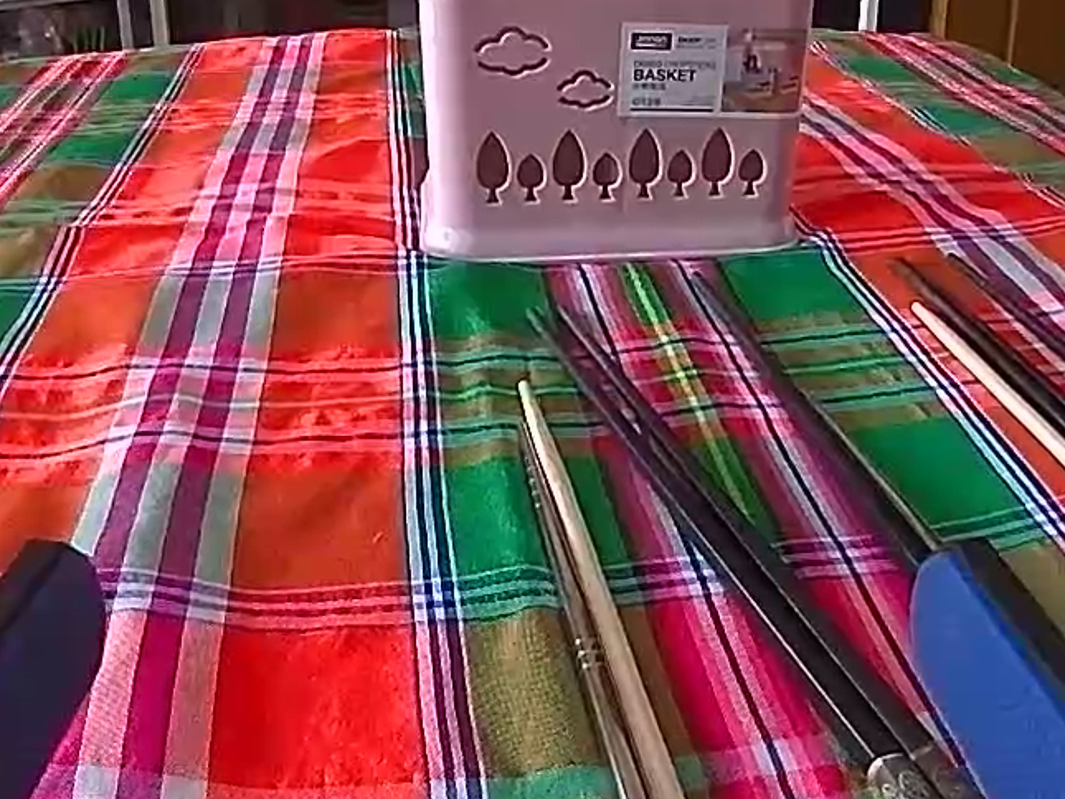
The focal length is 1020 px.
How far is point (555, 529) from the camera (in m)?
0.241
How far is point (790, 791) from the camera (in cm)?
16.8
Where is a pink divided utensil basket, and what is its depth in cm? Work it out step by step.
Pixel: (610, 23)
Endpoints: (423, 66), (805, 61)
Span in pixels = sqrt((805 - 423)^2 + (66 - 61)^2) = 382 px
True span ≈ 13.9 cm
Depth = focal length * true span / span in pixels = 1020 * 13.9 / 382 = 37.1 cm
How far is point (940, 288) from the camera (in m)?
0.353
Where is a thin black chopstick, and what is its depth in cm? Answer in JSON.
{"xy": [885, 738], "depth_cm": 17.7}
